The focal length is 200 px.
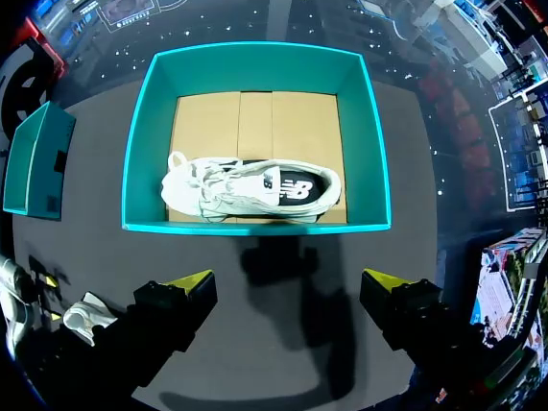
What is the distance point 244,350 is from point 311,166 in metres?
0.385

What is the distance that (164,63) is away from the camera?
26.3cm

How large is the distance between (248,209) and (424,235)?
42.7cm

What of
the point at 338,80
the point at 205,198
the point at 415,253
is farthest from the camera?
the point at 415,253

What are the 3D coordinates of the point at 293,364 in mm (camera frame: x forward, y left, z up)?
(350, -35, -354)

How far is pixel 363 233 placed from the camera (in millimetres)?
385

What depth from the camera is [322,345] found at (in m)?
0.359

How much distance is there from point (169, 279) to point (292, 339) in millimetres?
277

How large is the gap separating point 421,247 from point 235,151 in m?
0.478

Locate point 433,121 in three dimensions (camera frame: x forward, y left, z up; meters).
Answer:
(0.429, -0.469, 0.250)

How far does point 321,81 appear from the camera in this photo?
34.8cm

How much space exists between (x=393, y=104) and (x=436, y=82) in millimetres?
313

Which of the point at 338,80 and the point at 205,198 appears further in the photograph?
the point at 338,80

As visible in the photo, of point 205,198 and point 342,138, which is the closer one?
point 205,198

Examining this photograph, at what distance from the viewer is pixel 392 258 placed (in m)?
0.385

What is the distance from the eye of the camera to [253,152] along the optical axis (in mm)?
375

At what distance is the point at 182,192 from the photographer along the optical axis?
0.292 metres

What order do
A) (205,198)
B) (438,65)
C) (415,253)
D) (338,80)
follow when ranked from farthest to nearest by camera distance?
(438,65)
(415,253)
(338,80)
(205,198)

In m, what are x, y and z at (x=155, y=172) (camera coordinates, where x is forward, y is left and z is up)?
(0.316, 0.211, 0.057)

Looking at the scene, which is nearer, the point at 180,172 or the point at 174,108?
the point at 180,172

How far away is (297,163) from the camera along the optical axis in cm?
28.9

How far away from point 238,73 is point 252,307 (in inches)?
17.65

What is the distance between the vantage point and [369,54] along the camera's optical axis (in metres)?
0.428
